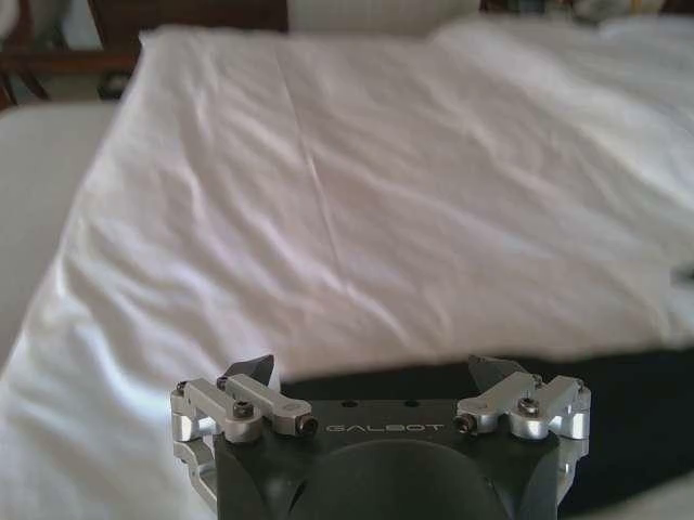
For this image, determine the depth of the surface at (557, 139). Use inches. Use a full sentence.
The distance between the lens and the surface at (557, 139) is 36.5in.
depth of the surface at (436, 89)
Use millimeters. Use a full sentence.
In this image, the depth of the surface at (436, 89) is roughly 1124mm.
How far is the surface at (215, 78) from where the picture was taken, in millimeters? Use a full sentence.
In camera coordinates, the surface at (215, 78) has a depth of 1089mm.
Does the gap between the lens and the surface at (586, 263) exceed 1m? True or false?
false
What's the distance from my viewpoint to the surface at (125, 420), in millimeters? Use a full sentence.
In camera coordinates, the surface at (125, 420) has a depth of 402mm.
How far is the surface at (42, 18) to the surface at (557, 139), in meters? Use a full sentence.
A string stretched from the surface at (42, 18) to the surface at (557, 139) would measure 2.793m.
